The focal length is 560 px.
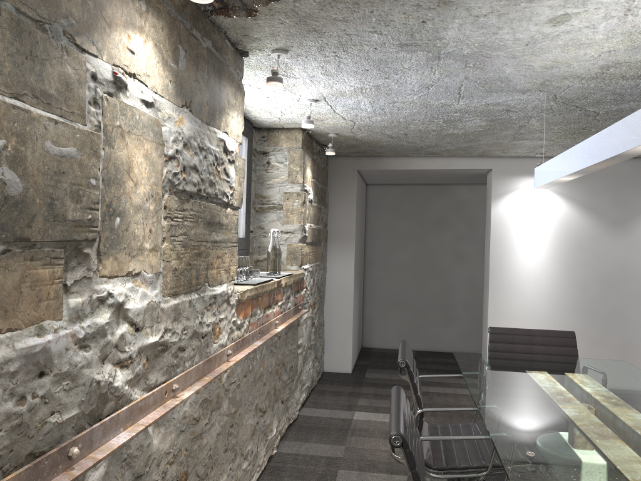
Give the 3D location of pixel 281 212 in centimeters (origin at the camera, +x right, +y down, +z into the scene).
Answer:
(-30, -21, 422)

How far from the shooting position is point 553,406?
6.88ft

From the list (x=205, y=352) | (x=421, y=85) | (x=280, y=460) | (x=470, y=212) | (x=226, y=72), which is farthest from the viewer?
(x=470, y=212)

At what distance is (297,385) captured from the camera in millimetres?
4109

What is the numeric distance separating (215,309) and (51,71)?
1.25m

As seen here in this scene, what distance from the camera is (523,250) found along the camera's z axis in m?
5.25

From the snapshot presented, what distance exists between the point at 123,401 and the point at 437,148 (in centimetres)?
399

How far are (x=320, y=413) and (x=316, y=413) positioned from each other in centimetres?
4

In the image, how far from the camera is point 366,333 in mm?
6831

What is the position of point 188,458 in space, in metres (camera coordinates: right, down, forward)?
(-0.48, 0.80, 2.04)

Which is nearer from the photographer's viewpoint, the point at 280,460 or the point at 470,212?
the point at 280,460

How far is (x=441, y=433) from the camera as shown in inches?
102

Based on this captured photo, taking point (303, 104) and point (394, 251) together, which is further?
point (394, 251)

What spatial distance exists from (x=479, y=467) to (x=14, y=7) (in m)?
2.13

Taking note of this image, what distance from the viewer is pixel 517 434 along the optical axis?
69.8 inches

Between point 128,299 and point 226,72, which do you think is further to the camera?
point 226,72

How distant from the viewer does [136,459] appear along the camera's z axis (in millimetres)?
1610

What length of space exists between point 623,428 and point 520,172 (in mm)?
3734

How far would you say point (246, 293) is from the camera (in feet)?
8.59

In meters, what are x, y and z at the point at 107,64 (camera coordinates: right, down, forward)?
(-0.54, -0.45, 1.41)

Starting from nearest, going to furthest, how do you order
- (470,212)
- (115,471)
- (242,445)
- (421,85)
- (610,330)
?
(115,471)
(242,445)
(421,85)
(610,330)
(470,212)

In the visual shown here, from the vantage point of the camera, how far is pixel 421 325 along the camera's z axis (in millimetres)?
6734

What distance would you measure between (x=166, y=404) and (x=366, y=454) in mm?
2027
